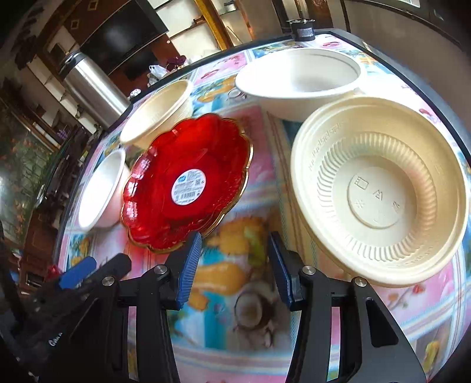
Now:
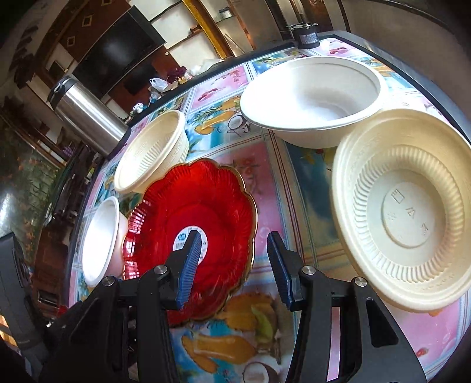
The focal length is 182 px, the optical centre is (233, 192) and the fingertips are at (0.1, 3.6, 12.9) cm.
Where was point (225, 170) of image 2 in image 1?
[227, 121]
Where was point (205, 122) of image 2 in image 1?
[207, 94]
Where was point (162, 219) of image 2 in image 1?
[164, 166]
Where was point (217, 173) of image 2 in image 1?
[220, 124]
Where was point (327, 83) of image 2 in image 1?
[317, 71]
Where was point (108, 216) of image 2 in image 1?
[111, 168]
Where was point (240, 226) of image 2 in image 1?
[236, 164]
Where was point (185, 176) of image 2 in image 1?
[190, 128]
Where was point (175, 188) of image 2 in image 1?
[179, 138]
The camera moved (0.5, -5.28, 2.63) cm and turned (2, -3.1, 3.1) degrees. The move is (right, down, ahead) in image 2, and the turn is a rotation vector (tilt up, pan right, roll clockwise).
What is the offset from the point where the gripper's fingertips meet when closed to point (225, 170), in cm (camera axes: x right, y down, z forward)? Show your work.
Match in image 1: (227, 121)
Lens distortion: too large to triangulate
Depth ≈ 16.7 cm
Right of the camera = (x - centre x) × depth / focal length = (225 - 233) × 16.7 / 182 = -0.7 cm
Down from the camera = (y - centre y) × depth / focal length = (170 - 192) × 16.7 / 182 = -2.0 cm
From the fingertips = (right, down, depth) - fingertips = (-0.7, -2.0, 16.7) - (0.1, 3.6, 12.9) = (-0.8, -5.6, 3.8) cm
Between the fingers? no
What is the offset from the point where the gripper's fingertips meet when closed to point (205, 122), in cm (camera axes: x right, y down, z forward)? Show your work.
Match in image 1: (207, 94)
Lens distortion: too large to triangulate
Depth ≈ 27.6 cm
Right of the camera ≈ -4.6 cm
Down from the camera ≈ -11.3 cm
From the fingertips = (right, down, depth) - fingertips = (-4.6, -11.3, 27.6) - (0.1, 3.6, 12.9) = (-4.7, -14.9, 14.7) cm
Between the fingers? no
